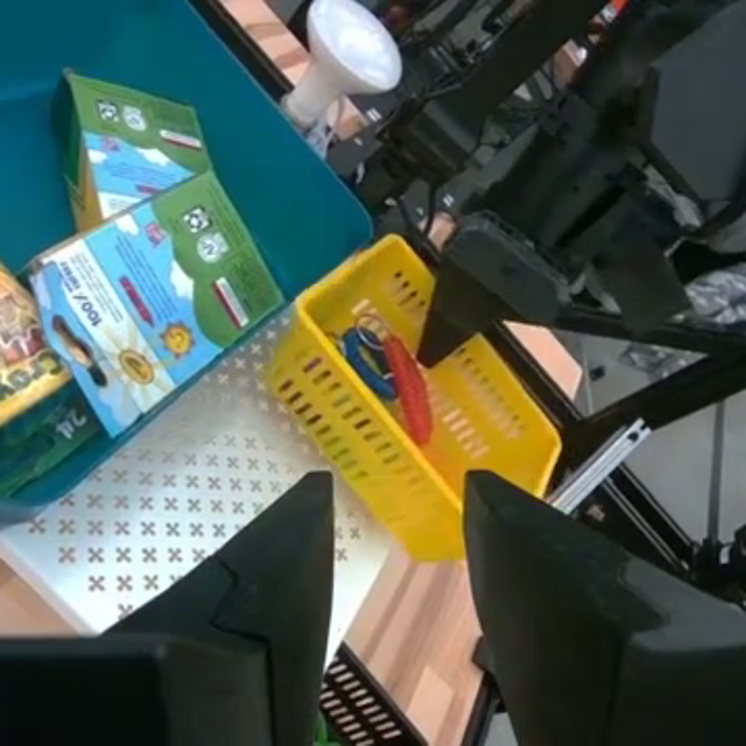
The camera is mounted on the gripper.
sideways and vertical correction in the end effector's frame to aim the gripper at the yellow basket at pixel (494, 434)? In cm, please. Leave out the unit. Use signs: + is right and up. 7.7, -10.9
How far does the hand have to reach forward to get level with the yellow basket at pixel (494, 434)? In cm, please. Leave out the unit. 26.3
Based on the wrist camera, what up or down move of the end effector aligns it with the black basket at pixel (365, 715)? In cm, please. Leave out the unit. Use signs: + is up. -29.4
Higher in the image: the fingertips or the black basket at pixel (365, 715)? the fingertips
